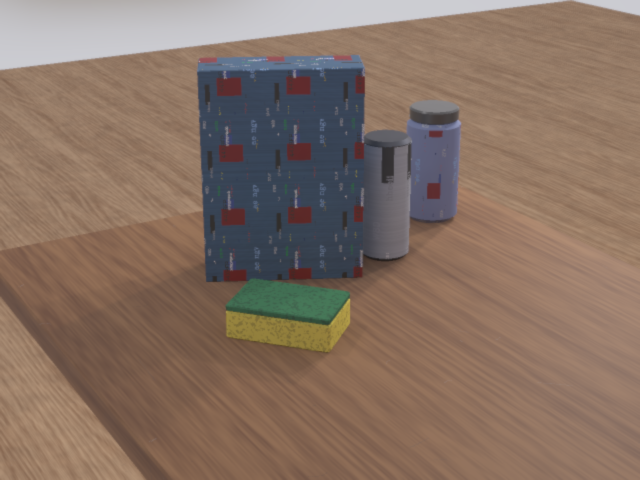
Q: Camera distance of the can at [386, 194]? Give it in centimeters. Reply in plain English.
A: I'd estimate 120.2 centimetres.
Q: How far apart are the box at [282, 166] and the jar at [434, 160] in real space, point to point? Give it in centimeters. Reply in plain English.
A: Close to 23.5 centimetres.
Q: What's the distance to the jar at [434, 160] from the camera position? Give it in centimeters. Reply in plain English.
A: Looks like 130.6 centimetres.
Q: What's the distance between pixel [509, 215] and the sponge at [288, 315]? Give it in centimeters. Reply in plain English.
A: Approximately 42.7 centimetres.
Q: What's the straight distance from the can at [386, 194] over to pixel [290, 253]? Give it in centimeters. Reply in plain English.
A: Best guess: 12.0 centimetres.
